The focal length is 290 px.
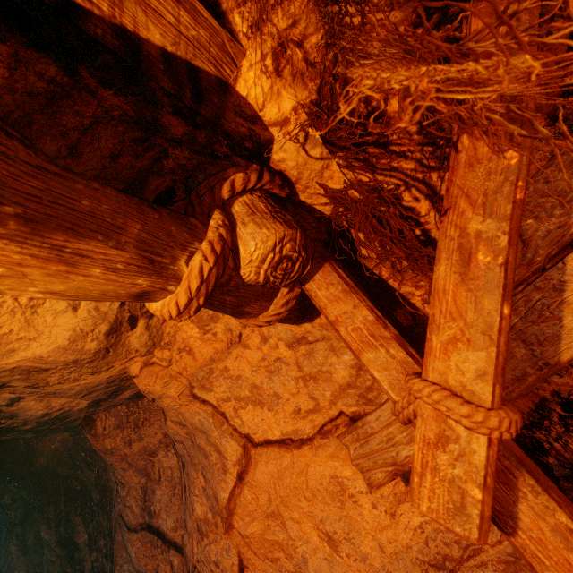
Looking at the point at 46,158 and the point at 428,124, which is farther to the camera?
the point at 428,124

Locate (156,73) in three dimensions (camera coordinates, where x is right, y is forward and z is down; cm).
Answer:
(-43, 95, -70)

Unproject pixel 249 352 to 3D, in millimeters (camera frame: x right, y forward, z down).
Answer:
(-268, 2066, 475)

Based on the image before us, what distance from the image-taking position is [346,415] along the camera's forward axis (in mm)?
1630

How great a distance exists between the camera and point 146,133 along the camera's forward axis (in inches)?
49.4

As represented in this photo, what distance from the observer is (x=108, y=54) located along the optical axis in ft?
3.19

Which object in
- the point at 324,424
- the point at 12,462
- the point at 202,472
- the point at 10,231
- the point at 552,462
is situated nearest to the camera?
the point at 10,231

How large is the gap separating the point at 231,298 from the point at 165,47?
0.88 meters

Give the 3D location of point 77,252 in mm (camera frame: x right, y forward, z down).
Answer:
(-543, 744, -90)

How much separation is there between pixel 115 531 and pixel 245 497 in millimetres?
2306

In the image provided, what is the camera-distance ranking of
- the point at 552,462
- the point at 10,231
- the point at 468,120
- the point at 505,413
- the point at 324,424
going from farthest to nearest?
the point at 324,424 → the point at 552,462 → the point at 468,120 → the point at 505,413 → the point at 10,231

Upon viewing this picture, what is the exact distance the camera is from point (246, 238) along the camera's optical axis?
106 centimetres

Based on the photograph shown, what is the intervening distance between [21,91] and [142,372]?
170 centimetres

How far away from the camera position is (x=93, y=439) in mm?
2674

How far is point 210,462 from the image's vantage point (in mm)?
2049

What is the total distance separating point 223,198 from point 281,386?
1283 millimetres

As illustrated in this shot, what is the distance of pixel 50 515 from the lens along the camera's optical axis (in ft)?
11.7

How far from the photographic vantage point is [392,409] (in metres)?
1.02

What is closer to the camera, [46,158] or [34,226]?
[34,226]

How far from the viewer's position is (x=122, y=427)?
2713 mm

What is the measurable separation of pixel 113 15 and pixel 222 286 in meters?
0.86

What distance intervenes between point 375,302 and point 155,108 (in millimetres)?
1190

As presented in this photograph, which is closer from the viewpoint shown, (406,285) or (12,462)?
(406,285)
